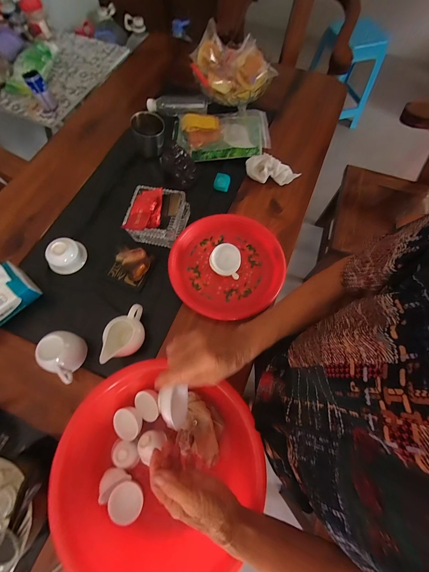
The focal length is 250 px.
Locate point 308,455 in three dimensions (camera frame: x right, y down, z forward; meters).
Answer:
(0.102, 0.184, 0.268)

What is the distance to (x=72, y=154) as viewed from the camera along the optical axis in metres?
0.804

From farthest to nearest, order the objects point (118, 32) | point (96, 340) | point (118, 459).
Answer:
point (118, 32), point (96, 340), point (118, 459)

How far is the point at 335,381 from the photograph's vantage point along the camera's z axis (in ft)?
0.797

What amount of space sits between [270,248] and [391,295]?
0.375 metres

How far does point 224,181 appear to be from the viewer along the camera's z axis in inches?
25.57

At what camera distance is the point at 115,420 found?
433 mm

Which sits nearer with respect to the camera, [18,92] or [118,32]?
[18,92]

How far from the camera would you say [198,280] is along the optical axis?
0.564 m

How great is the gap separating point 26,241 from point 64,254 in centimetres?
13.2

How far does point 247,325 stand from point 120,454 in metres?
0.312

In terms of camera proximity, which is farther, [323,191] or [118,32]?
[118,32]

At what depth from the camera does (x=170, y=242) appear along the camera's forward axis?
0.574 m

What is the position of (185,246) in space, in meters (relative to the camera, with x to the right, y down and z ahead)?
(-0.068, -0.092, 0.576)

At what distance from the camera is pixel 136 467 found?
431mm

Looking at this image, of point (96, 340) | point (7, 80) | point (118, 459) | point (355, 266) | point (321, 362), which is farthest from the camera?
point (7, 80)

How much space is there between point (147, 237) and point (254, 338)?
1.196 ft

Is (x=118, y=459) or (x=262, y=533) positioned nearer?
(x=262, y=533)

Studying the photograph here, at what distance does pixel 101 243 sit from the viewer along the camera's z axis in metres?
0.725

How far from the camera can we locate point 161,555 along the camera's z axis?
36.0cm

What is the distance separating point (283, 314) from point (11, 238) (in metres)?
0.646

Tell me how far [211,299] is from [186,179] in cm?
35.0

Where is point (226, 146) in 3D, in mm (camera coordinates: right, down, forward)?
(34, -393, 695)
